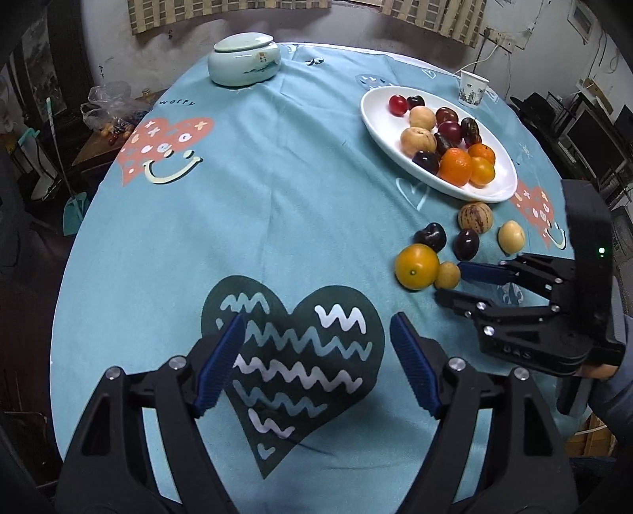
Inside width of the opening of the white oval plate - 244 millimetres
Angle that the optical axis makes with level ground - 64°
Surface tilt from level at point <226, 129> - 0°
